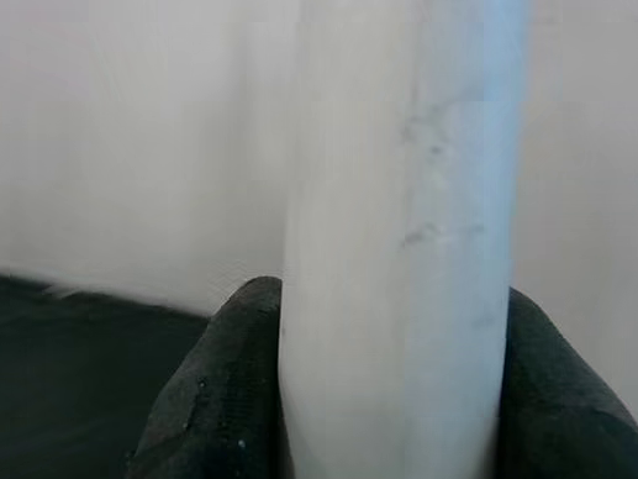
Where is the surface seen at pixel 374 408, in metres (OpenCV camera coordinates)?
(0.007, 0.020, 0.058)

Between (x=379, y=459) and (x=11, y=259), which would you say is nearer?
(x=379, y=459)

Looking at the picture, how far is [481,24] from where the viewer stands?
2.26 inches

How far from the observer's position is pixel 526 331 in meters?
0.070

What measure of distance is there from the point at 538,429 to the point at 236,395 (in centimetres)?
3.6

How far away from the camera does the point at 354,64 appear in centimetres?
5.9

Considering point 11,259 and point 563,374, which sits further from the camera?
point 11,259

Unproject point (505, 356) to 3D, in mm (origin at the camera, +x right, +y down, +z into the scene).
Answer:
(26, 16, 67)

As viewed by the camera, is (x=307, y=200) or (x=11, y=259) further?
(x=11, y=259)

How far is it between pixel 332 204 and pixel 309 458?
0.032 metres

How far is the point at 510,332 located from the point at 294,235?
3.4 cm

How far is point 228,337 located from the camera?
71mm

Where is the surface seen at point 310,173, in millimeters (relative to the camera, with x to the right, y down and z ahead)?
(-1, -8, 62)

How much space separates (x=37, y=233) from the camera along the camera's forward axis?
808 mm

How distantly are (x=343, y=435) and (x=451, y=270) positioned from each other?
2.4cm

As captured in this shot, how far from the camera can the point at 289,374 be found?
0.066 metres

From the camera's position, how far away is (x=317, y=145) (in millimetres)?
61

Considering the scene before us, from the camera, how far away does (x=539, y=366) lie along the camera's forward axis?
0.063 metres

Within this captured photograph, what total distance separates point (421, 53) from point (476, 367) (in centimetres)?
3.8

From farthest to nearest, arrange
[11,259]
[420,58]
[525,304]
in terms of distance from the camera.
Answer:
[11,259], [525,304], [420,58]

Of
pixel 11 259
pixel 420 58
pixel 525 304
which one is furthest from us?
pixel 11 259

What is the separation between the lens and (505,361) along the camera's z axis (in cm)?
6.6
